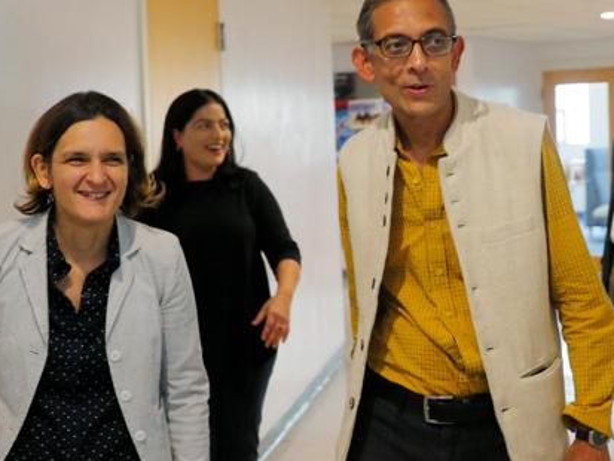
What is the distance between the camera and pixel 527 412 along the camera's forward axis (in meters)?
1.52

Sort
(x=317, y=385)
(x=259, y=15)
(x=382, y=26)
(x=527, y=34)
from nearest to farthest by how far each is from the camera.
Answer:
1. (x=382, y=26)
2. (x=259, y=15)
3. (x=317, y=385)
4. (x=527, y=34)

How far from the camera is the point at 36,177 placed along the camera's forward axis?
5.58ft

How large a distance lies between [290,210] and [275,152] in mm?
360

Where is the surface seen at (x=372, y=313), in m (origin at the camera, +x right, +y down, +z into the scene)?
(0.12, 0.15, 1.60)

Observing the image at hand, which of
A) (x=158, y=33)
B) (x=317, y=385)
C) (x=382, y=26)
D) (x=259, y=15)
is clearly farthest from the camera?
(x=317, y=385)

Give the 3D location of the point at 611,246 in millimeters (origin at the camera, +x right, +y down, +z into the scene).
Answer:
(1250, 64, 3574)

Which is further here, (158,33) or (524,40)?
(524,40)

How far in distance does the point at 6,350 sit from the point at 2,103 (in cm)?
80

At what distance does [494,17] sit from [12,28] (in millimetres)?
5745

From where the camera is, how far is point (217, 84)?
3.61 m

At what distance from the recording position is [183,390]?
1.72 m

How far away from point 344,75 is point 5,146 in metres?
7.23

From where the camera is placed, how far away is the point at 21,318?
158cm

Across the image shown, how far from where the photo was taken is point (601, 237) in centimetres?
1093

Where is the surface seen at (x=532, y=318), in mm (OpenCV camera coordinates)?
(396, 155, 1530)

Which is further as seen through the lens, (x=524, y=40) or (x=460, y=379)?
(x=524, y=40)

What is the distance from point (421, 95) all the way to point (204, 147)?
115cm

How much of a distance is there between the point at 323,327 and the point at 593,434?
3.88m

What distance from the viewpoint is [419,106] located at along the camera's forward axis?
1.53 m

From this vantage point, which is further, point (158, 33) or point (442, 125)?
point (158, 33)

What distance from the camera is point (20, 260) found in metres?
1.61

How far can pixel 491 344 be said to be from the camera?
1503 mm
